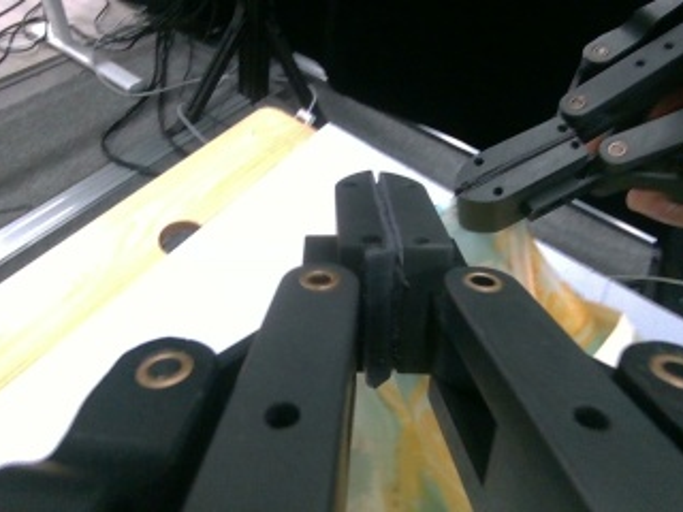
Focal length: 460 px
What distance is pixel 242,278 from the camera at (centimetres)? 44.3 cm
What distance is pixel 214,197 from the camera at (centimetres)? 52.5 cm
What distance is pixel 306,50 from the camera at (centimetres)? 158.6 cm
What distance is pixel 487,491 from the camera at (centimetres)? 6.8 cm
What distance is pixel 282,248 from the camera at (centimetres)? 47.2 cm
